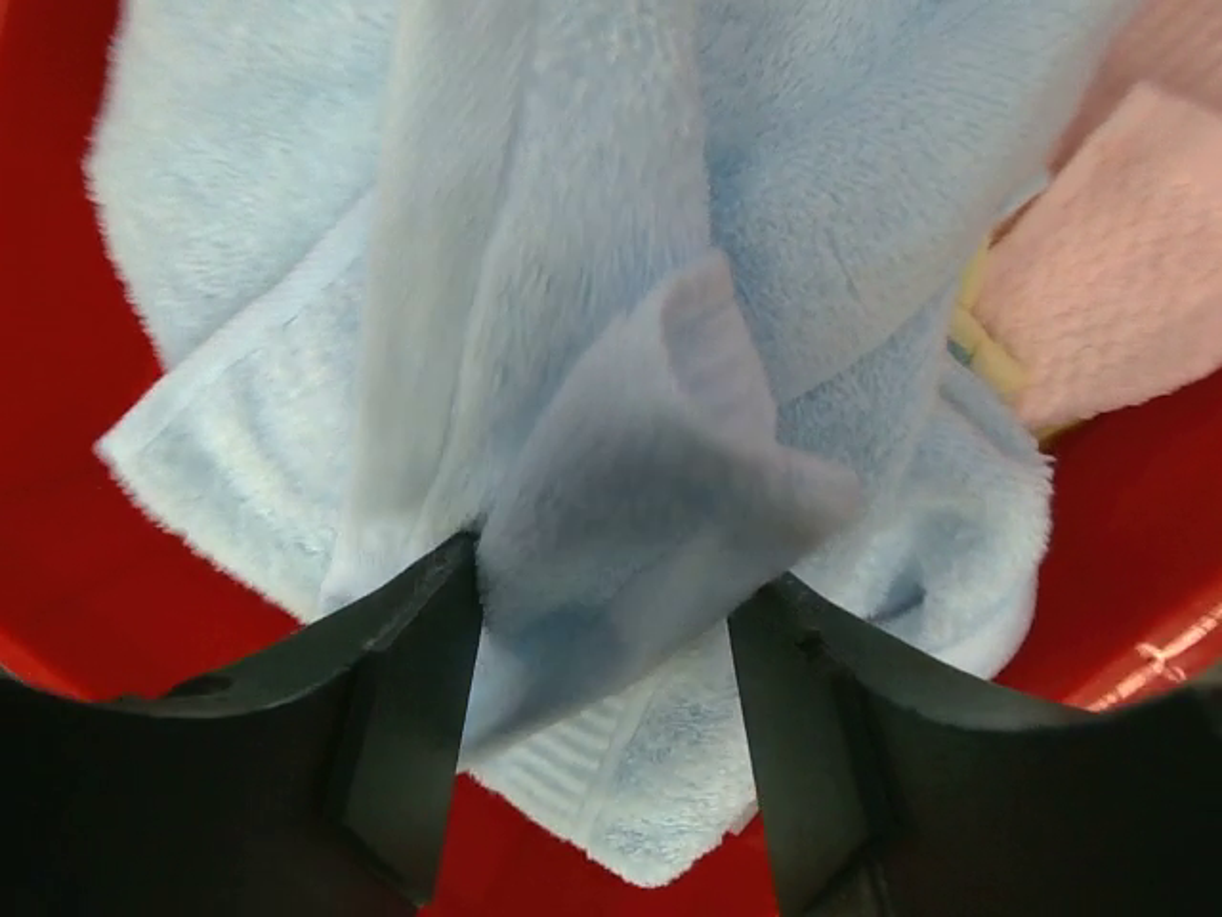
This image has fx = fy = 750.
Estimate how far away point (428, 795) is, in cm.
10.9
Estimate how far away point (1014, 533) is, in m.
0.144
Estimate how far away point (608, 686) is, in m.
0.137
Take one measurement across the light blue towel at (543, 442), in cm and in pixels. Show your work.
Physical size ≈ 18.3 cm
Opposite edges: (104, 442), (1032, 442)
Size in the image = 1032 - 104 = 928 px
